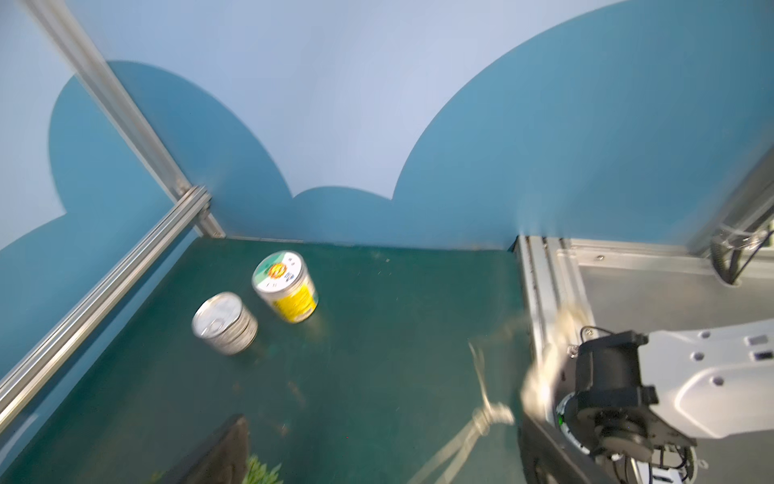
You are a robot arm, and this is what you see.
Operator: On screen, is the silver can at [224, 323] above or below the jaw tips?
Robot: Above.
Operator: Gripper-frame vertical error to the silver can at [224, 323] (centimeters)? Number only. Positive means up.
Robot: -17.7
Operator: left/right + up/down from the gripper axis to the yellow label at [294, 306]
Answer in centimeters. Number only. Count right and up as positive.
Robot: [-14.1, -17.3]
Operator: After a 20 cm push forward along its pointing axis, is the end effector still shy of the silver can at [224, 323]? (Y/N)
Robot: Y.
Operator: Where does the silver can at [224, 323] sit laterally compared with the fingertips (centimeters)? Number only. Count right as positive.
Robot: -23.9
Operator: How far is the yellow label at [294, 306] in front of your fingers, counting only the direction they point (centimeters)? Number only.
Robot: 29.6
